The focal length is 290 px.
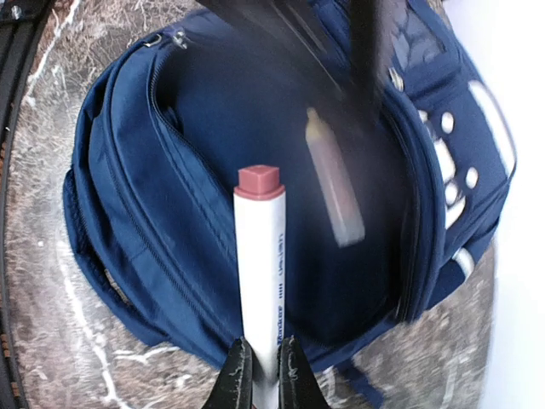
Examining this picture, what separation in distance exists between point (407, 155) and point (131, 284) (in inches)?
5.99

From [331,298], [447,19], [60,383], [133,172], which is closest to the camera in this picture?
[133,172]

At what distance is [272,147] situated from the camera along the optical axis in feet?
0.572

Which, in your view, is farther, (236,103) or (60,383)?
(60,383)

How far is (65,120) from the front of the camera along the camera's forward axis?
0.230 meters

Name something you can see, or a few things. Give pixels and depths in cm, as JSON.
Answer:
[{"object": "red cap", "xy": [259, 183], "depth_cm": 6.9}]

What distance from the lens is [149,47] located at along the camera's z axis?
0.151 meters

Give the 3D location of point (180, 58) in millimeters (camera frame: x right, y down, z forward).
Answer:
(-49, -85, 150)

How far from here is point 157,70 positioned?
5.76 inches

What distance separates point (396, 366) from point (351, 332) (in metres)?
0.237

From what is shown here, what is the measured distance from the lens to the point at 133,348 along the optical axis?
228 mm

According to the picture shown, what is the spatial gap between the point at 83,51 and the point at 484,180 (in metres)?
0.439

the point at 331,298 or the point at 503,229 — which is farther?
the point at 503,229

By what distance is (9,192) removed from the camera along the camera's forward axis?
205 mm

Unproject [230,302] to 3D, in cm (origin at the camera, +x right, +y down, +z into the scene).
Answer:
(-1.8, 5.0, 14.4)

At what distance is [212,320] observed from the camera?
0.142 metres

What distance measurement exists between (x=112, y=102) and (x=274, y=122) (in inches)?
3.88

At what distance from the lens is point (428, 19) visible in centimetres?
26.1
